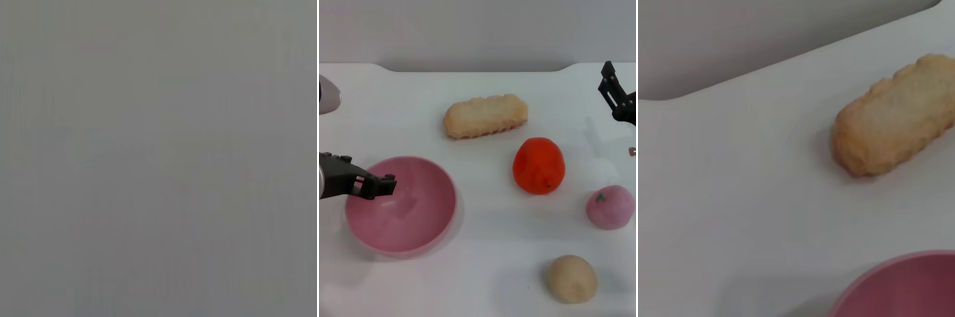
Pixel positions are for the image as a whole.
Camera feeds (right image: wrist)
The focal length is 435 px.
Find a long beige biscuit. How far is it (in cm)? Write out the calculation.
Location: (906, 113)
Edge pixels: (878, 81), (929, 144)
Size in the image = √((929 − 878)² + (144 − 81)²) = 81 px
Actual size ≈ 6.6 cm
Distance = focal length × actual size ÷ size in the image = 435 × 6.6 ÷ 81 = 35.4 cm
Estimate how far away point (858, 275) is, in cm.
29.9
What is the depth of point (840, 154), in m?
0.348
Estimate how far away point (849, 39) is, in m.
0.464
